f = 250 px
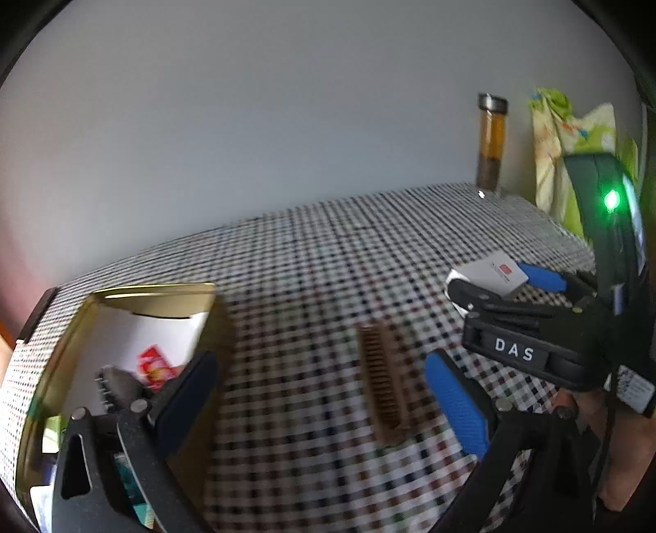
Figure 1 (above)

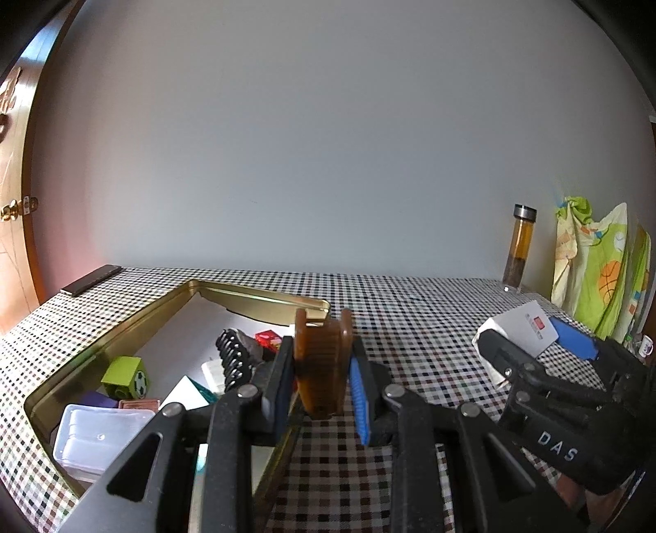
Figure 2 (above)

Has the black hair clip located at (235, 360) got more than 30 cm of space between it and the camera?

no

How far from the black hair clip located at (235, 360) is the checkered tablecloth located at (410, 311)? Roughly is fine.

29 cm

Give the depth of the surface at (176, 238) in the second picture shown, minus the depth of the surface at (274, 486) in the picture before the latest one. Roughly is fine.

37 cm

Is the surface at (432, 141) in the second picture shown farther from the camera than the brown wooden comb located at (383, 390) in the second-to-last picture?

yes

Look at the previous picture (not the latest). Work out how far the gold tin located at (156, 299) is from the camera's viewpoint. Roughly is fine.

21 cm

